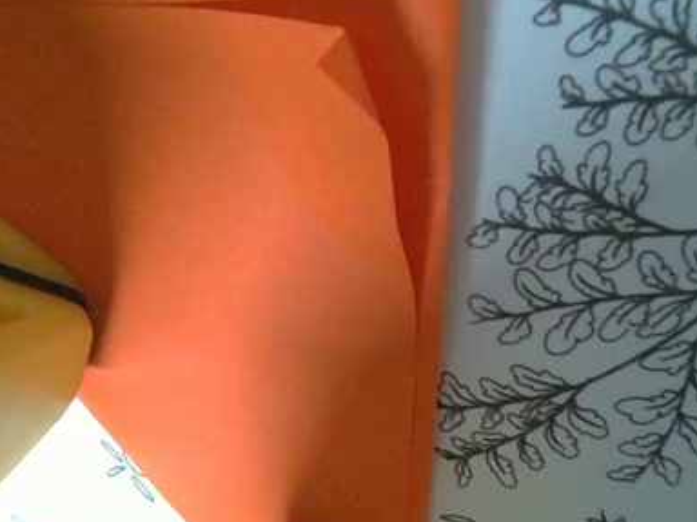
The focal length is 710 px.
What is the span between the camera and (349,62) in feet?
0.212

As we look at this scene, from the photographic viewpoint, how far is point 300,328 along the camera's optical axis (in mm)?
77

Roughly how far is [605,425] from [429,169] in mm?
31

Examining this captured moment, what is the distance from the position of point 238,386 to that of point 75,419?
31 mm

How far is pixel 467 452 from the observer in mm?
78

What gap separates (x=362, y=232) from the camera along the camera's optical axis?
70 millimetres

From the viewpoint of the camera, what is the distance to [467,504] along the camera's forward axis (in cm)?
8.0

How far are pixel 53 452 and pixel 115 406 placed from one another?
0.018 m

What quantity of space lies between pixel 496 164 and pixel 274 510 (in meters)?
0.051

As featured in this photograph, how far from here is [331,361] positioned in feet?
0.252

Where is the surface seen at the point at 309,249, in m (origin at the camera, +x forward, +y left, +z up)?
(0.073, 0.004, 0.001)

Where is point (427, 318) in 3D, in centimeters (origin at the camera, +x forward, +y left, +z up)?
(7.3, -0.8, -0.6)

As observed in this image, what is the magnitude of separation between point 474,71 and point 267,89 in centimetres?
1.9

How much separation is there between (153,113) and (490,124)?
3.4 cm

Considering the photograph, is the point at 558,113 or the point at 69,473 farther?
the point at 69,473

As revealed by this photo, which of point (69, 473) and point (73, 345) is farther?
point (69, 473)

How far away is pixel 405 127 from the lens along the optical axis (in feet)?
0.215

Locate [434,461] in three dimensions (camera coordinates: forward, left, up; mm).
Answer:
(80, -10, -23)

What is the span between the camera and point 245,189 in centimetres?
7.3

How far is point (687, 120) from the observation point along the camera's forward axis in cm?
6.0

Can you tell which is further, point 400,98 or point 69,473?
point 69,473
